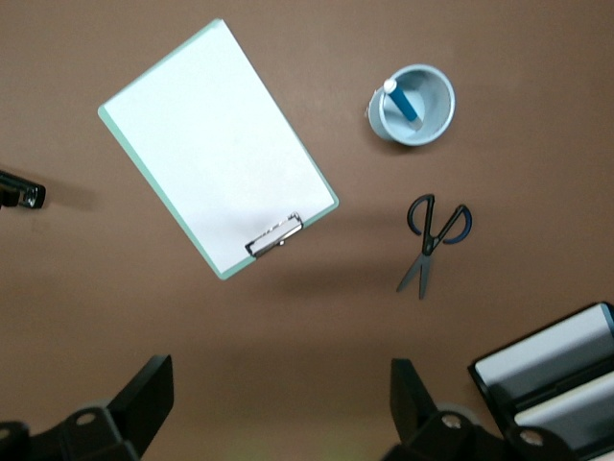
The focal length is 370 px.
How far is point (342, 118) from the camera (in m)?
0.531
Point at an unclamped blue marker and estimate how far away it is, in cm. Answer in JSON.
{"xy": [393, 90], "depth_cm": 42.8}
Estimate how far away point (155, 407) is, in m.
0.133
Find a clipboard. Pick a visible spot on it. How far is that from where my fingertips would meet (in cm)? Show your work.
Where the fingertips would meet: pixel (284, 367), depth ≈ 16.4 cm
Clipboard: pixel (199, 124), depth ≈ 53.3 cm
Ahead = object depth - fingertip depth = 53.3 - 16.4 = 36.9 cm
Right of the fingertips ≈ -14.8 cm
Down from the fingertips ≈ -21.5 cm
Straight-line distance = √(ahead² + right² + down²) = √(36.9² + (-14.8)² + (-21.5)²) = 45.2 cm
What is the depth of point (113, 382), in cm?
62.3
